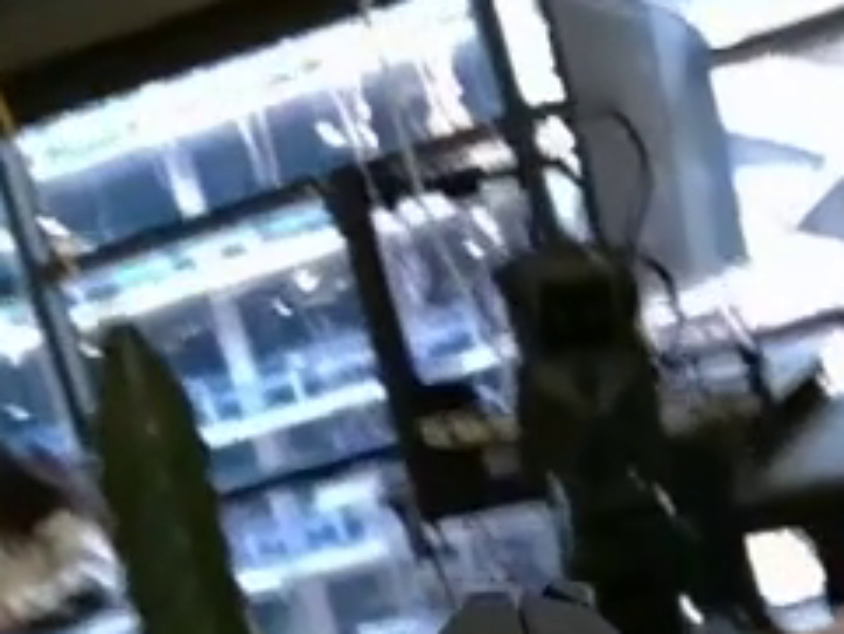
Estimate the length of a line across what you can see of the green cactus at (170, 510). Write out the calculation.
Real span ≈ 5.9 cm
Endpoints: (118, 523), (216, 499)
Span in the image = √((216 - 118)² + (523 - 499)²) = 101 px
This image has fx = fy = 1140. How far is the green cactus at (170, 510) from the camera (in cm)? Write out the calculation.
Distance = focal length · real span / span in the image = 1140 · 5.9 / 101 = 66.6 cm
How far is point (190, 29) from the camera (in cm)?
327.7
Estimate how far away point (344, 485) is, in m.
3.361
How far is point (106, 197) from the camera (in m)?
3.341
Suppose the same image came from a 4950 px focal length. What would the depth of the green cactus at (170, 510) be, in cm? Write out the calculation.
Distance = focal length · real span / span in the image = 4950 · 5.9 / 101 = 289.2 cm
